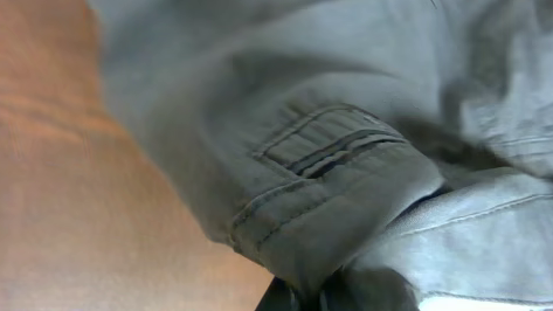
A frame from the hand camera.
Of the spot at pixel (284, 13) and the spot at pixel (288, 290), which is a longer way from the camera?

The spot at pixel (284, 13)

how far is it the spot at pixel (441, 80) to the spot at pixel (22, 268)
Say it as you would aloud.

Thirty-nine centimetres

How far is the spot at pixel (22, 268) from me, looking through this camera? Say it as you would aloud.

Twenty-nine centimetres

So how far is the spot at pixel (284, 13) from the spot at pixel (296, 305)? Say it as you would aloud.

Thirty-two centimetres

